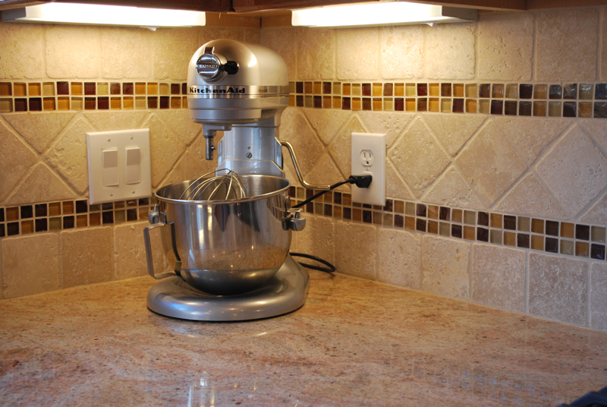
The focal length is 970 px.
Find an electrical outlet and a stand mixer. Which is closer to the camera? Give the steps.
Electrical outlet: pixel (369, 166), depth ≈ 159.4 cm
Stand mixer: pixel (231, 222), depth ≈ 139.1 cm
Depths: 139.1 < 159.4
Answer: stand mixer
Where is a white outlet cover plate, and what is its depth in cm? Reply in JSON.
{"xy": [121, 148], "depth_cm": 161.1}
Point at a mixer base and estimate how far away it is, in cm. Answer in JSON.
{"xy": [232, 305], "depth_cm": 142.1}
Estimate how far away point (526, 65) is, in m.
1.40
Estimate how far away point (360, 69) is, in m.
1.59
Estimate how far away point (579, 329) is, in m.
1.38
